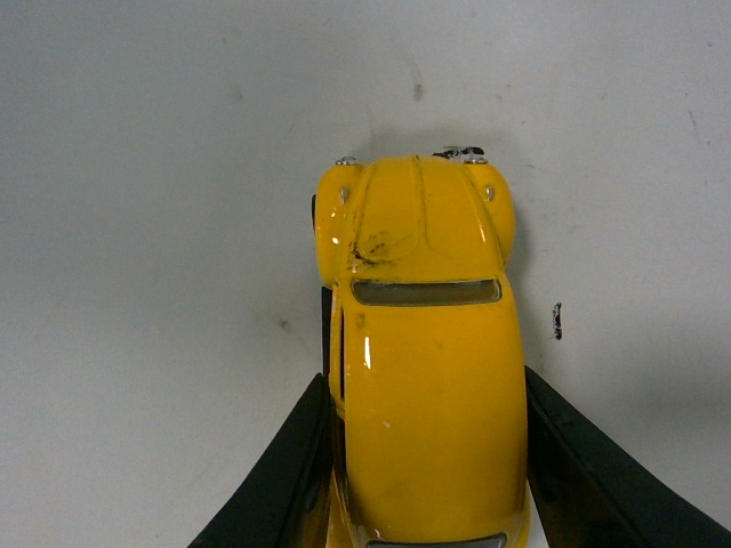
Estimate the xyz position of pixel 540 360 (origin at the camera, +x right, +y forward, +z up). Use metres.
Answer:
(0.046, 0.119, -0.021)

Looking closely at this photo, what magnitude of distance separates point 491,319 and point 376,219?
0.030 meters

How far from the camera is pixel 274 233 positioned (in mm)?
120

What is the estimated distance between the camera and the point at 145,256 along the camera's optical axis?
4.69 inches

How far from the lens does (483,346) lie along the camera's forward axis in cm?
8.3

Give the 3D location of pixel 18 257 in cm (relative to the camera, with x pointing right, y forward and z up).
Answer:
(-9.3, 12.0, 0.6)

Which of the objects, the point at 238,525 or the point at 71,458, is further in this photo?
the point at 71,458

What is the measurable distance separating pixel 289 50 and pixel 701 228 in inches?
4.90

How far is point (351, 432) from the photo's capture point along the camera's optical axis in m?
0.080

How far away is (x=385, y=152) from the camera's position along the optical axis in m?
0.124

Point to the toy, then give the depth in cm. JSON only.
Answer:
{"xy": [425, 377], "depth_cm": 8.0}

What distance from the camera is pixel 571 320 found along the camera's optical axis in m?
0.120

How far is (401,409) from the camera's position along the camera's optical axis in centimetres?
7.9

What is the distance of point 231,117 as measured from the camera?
0.125m

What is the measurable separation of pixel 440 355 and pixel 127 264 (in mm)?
87

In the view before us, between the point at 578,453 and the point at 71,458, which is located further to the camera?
the point at 71,458

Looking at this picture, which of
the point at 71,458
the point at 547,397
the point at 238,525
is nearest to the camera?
the point at 238,525

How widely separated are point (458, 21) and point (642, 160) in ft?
0.215
